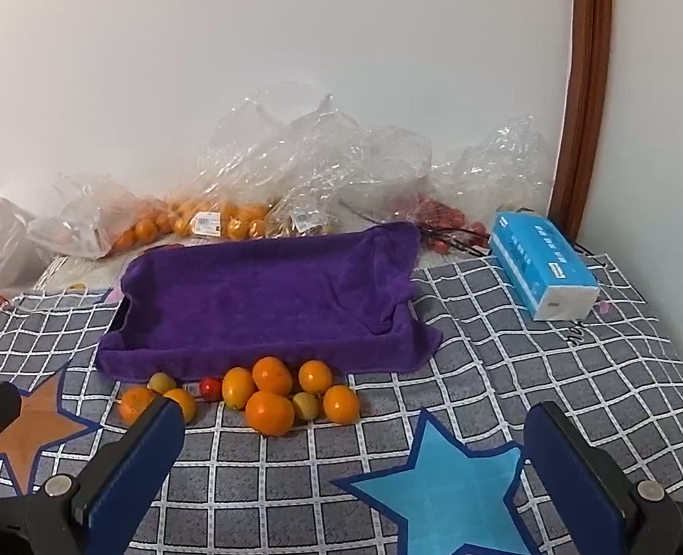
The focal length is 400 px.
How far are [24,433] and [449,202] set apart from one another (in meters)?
0.67

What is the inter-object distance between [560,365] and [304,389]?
266 millimetres

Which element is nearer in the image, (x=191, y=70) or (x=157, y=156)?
(x=191, y=70)

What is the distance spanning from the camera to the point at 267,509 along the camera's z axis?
26.9cm

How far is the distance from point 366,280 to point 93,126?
22.21 inches

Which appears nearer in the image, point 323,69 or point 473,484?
point 473,484

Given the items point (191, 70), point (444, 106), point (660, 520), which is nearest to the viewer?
point (660, 520)

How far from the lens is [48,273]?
22.12 inches

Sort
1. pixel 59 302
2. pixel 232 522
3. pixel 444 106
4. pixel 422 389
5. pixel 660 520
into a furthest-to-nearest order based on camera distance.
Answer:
1. pixel 444 106
2. pixel 59 302
3. pixel 422 389
4. pixel 232 522
5. pixel 660 520

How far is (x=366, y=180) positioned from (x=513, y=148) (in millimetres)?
246

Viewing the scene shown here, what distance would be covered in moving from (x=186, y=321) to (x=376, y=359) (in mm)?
233

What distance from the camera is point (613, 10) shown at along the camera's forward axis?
44.5 centimetres

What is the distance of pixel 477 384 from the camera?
35.5 cm

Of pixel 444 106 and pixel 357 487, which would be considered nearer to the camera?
pixel 357 487

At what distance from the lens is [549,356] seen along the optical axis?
1.240 ft

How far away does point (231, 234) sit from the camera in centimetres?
59.5

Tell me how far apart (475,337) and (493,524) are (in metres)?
0.21

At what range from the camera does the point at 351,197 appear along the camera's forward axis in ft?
1.85

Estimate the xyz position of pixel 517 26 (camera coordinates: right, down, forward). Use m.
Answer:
(0.294, -0.429, 0.533)

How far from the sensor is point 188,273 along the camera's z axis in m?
0.52

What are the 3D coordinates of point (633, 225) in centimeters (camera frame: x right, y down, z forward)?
(47.5, -8.9, 52.3)

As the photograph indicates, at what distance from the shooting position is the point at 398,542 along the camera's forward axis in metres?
0.25

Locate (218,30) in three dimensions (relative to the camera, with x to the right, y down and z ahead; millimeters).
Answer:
(-197, -391, 526)
